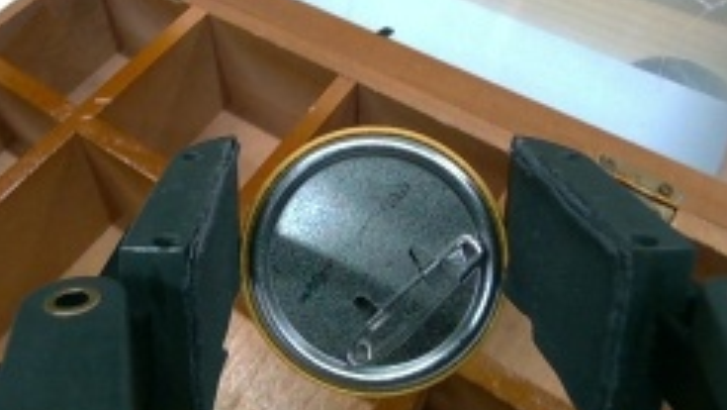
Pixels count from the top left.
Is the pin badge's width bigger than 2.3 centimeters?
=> yes
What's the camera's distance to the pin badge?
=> 9.4 centimeters
